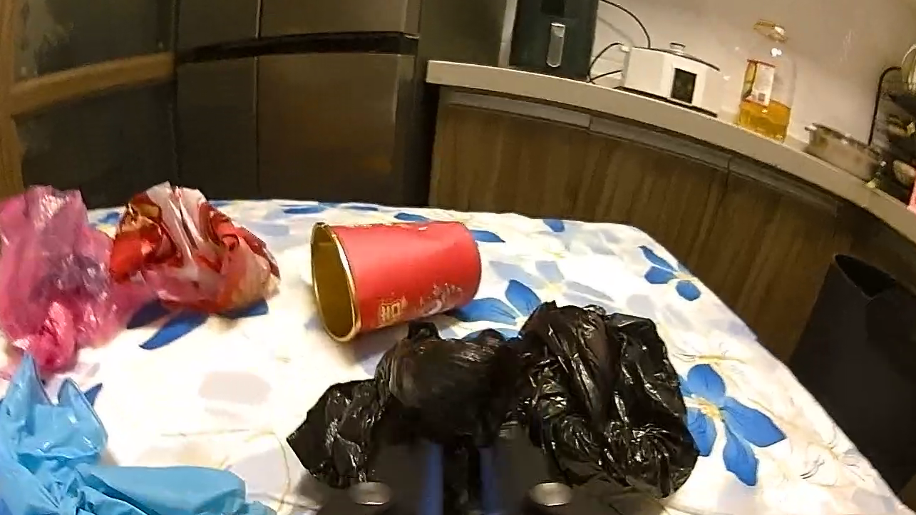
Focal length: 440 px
Where along the depth axis is the crumpled red-and-white wrapper, counting from the camera? Round it.
0.21 m
Work out how far the black plastic bag is from the camera's viewpoint. Round it.
0.16 m
Looking at the red cylindrical can, how wide is it? Round it.
0.06 m
How long is the red cylindrical can please? Round it.
0.10 m
Estimate how far from the lens the red cylindrical can is. Round it.
0.21 m
